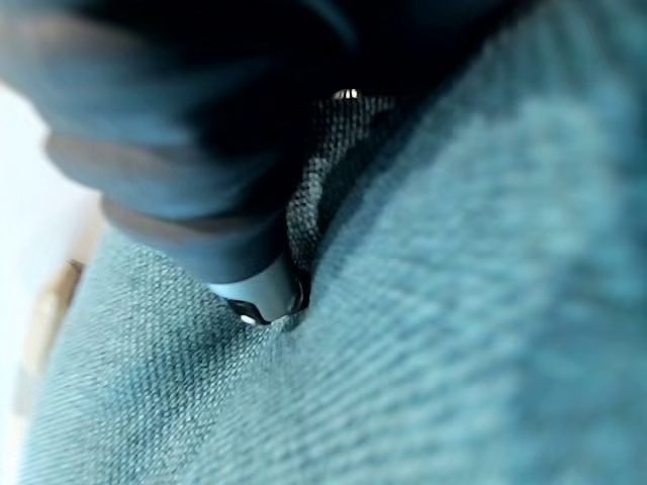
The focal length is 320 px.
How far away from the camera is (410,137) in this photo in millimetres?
79

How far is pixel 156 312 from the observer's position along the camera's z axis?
0.401 feet

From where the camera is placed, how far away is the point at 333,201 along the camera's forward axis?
4.31 inches

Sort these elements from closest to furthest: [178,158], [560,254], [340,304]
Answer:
[560,254] < [178,158] < [340,304]

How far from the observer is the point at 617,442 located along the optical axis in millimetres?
34

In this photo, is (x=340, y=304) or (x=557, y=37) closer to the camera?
(x=557, y=37)

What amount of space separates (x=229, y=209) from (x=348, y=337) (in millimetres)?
43

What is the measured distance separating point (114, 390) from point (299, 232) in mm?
93

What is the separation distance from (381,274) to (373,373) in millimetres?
23

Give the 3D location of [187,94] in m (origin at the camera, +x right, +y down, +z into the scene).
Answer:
(-0.020, -0.027, 0.053)

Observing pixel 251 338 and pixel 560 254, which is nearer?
pixel 560 254

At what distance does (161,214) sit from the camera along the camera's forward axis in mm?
79

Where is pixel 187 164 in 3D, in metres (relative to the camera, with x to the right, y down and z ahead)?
(-0.025, -0.019, 0.066)

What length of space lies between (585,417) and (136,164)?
85 millimetres

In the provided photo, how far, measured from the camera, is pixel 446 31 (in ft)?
0.22

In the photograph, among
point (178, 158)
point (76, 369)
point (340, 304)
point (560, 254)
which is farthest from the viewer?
point (76, 369)

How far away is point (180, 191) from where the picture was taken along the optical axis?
7.2 cm

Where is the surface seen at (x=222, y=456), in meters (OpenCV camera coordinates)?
(-0.028, 0.064, 0.103)

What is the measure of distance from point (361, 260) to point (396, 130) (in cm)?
3.6

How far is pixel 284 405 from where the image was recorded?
90 mm

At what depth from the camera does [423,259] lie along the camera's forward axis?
6.6cm

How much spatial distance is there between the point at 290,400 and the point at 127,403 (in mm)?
72
